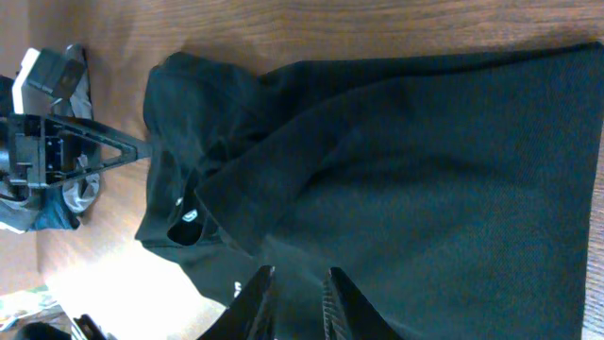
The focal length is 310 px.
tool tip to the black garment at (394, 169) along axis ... 102 millimetres
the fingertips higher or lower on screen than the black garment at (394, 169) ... lower
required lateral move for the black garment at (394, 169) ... right
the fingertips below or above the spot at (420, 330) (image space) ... above
